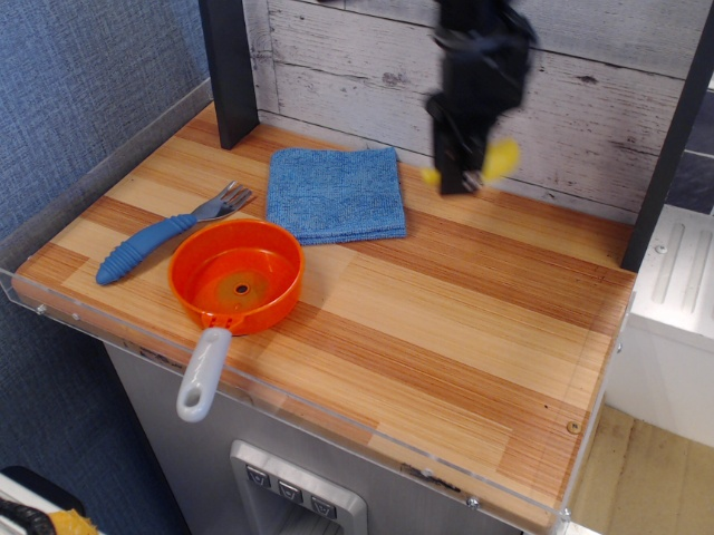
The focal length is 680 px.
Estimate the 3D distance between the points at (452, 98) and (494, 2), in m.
0.059
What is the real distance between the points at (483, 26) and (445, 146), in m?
0.074
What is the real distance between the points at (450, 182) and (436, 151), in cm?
3.4
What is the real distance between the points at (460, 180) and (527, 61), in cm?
8.7
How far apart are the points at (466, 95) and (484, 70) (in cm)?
1.8
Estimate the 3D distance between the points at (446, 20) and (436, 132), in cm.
9.0
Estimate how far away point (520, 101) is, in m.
0.409
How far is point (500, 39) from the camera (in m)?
0.379
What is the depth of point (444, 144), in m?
0.413
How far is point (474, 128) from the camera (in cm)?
39.4
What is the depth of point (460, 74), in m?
0.393
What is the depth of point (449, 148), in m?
0.414
